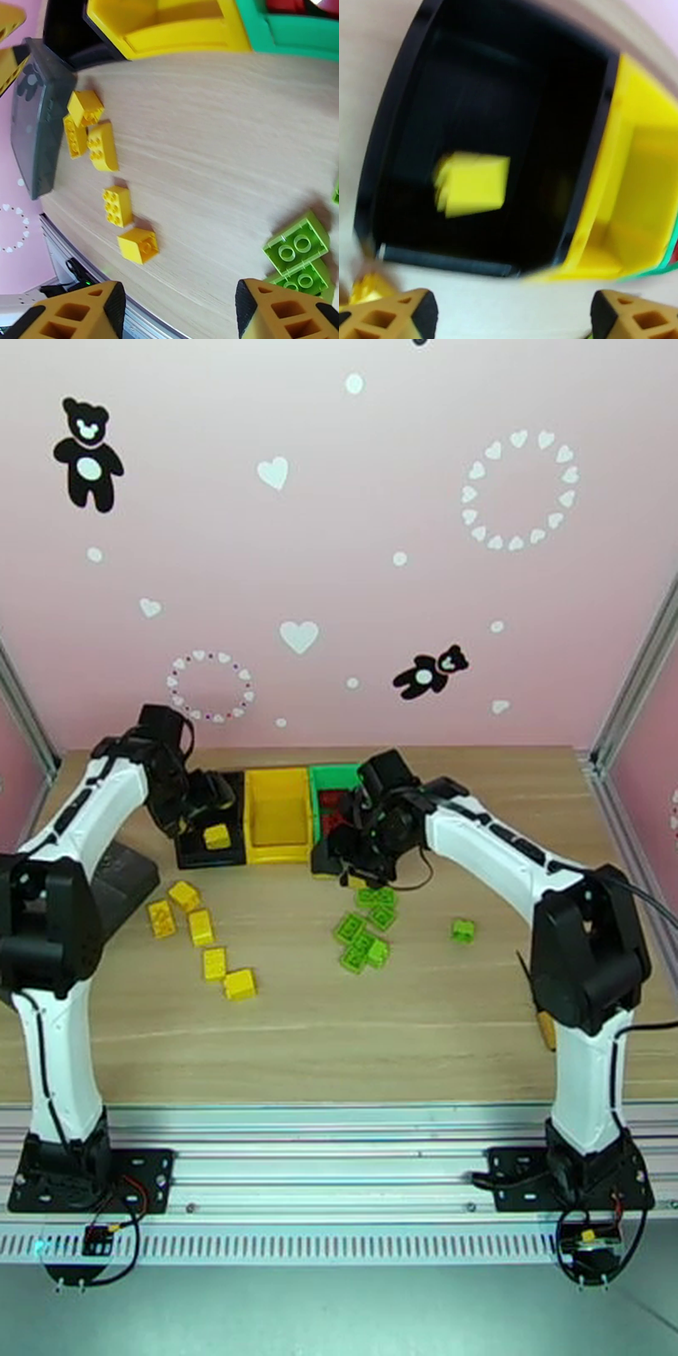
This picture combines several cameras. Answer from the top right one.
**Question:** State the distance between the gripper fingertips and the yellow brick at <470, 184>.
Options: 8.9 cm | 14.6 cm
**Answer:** 8.9 cm

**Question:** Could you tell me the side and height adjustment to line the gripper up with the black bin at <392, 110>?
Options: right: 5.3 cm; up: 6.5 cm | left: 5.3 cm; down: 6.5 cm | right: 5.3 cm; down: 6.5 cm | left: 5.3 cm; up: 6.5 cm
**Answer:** left: 5.3 cm; up: 6.5 cm

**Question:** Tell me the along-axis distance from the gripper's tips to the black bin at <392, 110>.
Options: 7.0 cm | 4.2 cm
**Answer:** 4.2 cm

